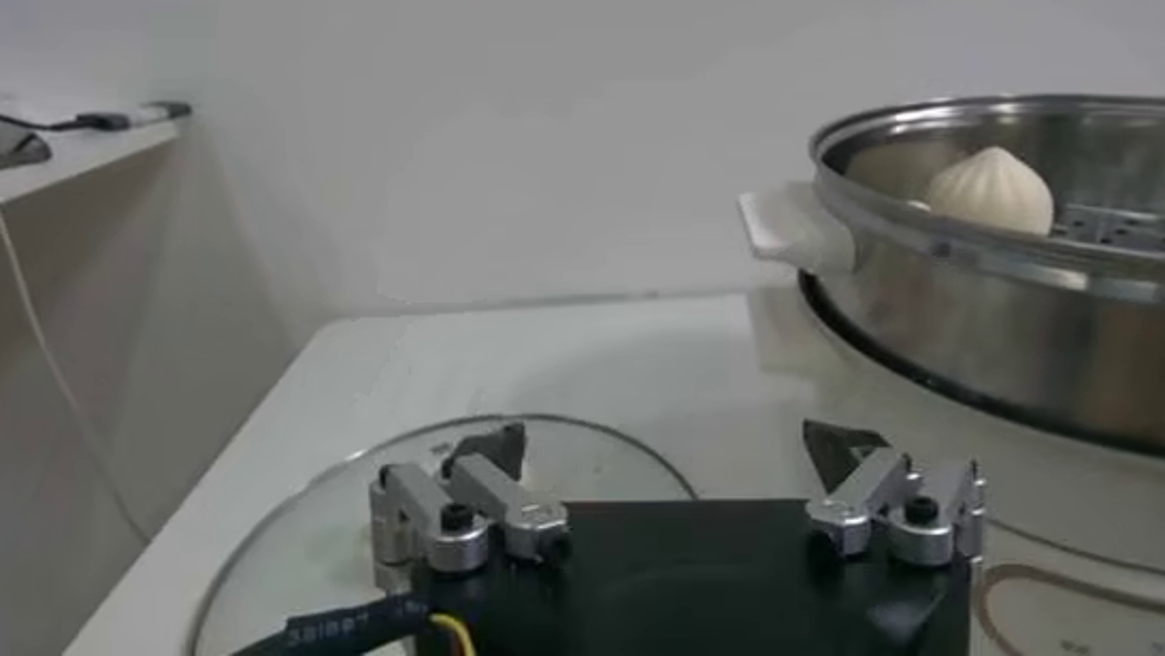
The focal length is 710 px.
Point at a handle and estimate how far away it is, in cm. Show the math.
Location: (797, 235)
Edge pixels: (749, 243), (840, 222)
Size in pixels = √((840 − 749)² + (243 − 222)²) = 93 px
Actual size ≈ 4.2 cm
Depth = focal length × actual size ÷ size in pixels = 710 × 4.2 ÷ 93 = 32.1 cm
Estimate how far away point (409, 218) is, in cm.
68.5
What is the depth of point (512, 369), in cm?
60.5
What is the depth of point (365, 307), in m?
0.723
